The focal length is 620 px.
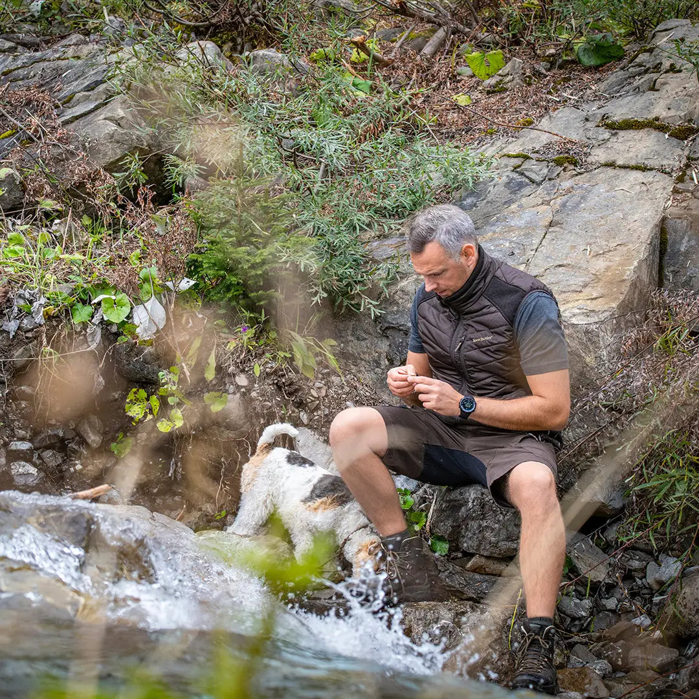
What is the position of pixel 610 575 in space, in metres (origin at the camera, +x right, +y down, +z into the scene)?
(1.40, 1.21, 3.34)

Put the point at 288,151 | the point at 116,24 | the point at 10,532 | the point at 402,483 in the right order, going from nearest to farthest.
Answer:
the point at 10,532 → the point at 402,483 → the point at 288,151 → the point at 116,24

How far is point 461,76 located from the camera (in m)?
6.59

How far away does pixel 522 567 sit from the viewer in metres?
2.79

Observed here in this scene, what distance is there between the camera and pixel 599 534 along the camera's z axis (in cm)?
351

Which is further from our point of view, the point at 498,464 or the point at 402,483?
the point at 402,483

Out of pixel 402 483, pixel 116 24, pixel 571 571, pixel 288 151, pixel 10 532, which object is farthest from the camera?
pixel 116 24

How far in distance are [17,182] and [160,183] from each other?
112cm

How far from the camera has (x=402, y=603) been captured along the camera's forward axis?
10.2ft

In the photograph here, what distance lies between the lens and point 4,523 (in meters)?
2.72

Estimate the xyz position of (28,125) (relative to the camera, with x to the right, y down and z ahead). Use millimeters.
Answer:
(-2735, -1903, 5312)

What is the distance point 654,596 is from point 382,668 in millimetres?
1758

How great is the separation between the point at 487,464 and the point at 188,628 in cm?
163

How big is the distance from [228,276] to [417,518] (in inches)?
78.4

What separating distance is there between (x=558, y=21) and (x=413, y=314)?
4711 millimetres

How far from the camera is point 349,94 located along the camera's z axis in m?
4.96

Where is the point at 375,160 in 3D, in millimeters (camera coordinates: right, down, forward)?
(196, -1446, 4785)

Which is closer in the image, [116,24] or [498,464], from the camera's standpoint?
[498,464]

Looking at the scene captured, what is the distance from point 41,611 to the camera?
86.3 inches

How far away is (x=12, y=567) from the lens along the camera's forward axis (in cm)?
250

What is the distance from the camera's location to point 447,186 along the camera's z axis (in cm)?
512

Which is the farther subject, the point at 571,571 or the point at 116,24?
the point at 116,24

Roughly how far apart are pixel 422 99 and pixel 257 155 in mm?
2327
